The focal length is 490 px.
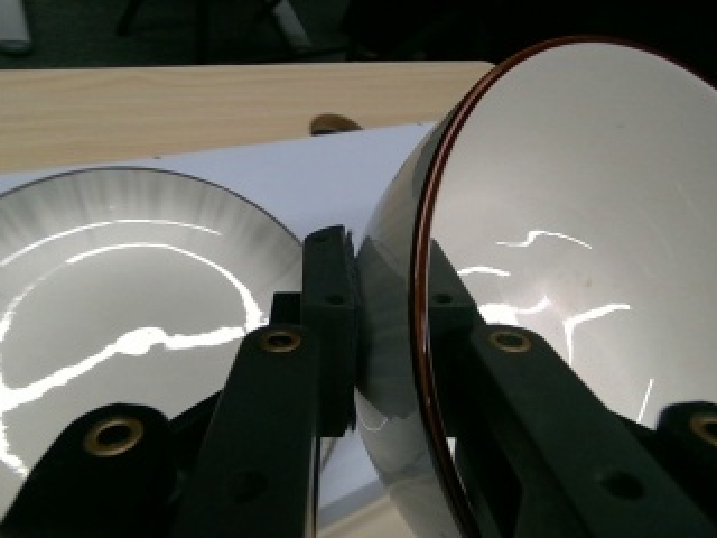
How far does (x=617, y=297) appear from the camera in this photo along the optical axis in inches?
7.12

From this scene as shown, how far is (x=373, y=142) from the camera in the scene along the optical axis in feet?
1.149

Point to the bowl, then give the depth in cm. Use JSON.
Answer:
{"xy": [624, 225], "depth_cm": 17.7}

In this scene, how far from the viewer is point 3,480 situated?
6.78 inches

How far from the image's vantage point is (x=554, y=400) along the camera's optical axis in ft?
0.206

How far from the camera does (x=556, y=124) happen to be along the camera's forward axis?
0.152 m

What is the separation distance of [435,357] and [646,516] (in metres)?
0.038

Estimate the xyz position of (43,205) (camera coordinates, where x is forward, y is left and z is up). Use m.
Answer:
(0.216, 0.145, 0.029)

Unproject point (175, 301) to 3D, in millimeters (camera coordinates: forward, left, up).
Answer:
(238, 91, -16)

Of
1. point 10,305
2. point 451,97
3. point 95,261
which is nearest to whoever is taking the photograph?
point 10,305

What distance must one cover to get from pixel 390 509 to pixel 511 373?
18.4 centimetres

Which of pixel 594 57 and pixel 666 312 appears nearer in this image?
pixel 594 57

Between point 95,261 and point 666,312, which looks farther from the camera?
point 95,261

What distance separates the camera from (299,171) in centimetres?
31.3

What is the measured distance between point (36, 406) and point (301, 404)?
183 millimetres

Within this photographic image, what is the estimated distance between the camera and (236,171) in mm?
294

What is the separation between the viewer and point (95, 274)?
0.225m

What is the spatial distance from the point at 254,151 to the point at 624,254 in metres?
0.218
